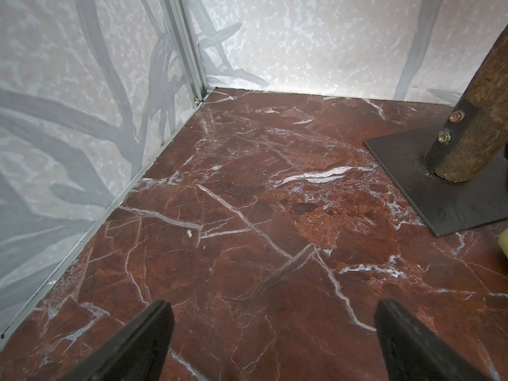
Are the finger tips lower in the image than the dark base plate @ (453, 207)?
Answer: Yes.
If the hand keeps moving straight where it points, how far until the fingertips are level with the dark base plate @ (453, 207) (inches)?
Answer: Something like 4.9 inches.
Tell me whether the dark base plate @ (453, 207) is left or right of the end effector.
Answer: Easy: right.
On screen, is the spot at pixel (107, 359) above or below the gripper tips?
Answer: The spot at pixel (107, 359) appears below the gripper tips in the image.
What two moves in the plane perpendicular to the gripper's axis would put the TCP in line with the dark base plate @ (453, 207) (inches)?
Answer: Shift 7.3 inches to the right and 1.0 inches down.
